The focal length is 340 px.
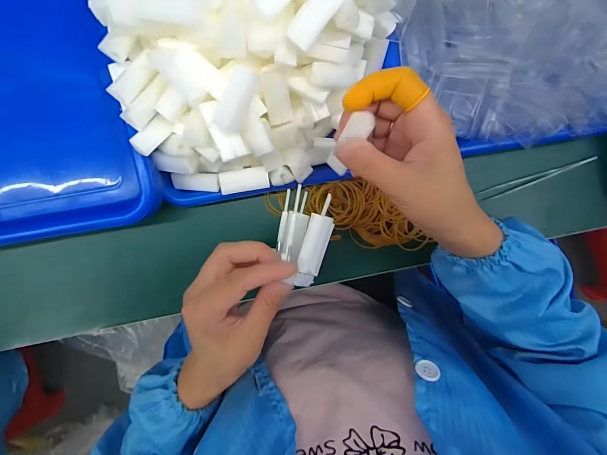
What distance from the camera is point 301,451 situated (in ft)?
0.821

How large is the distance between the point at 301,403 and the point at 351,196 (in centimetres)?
19.7

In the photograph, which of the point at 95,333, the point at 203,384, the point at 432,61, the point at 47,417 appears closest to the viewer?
the point at 203,384

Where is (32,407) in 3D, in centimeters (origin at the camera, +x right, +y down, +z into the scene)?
(-80.1, 53.4, 100.7)

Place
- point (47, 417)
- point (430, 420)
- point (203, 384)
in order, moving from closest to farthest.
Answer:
1. point (430, 420)
2. point (203, 384)
3. point (47, 417)

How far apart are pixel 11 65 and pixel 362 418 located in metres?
0.460

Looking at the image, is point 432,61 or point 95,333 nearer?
point 432,61

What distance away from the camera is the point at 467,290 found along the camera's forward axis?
11.85 inches

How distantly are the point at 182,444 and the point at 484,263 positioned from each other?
0.295 metres

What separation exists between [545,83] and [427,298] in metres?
0.270

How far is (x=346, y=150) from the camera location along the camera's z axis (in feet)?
0.741

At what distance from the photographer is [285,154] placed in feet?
0.993

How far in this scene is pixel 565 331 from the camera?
0.310 metres

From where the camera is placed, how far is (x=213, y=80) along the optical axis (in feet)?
0.808

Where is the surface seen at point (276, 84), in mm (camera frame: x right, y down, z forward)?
(-22, -116, 276)

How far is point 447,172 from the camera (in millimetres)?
228

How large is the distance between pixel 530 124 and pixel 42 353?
132.6 cm

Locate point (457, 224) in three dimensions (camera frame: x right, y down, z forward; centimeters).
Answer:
(11.0, -0.2, 24.3)

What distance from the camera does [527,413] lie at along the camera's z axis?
281 millimetres

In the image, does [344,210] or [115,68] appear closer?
[115,68]

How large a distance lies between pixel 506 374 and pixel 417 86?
0.273 metres

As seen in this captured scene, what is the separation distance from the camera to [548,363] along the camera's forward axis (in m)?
0.304

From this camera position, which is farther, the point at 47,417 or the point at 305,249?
the point at 47,417
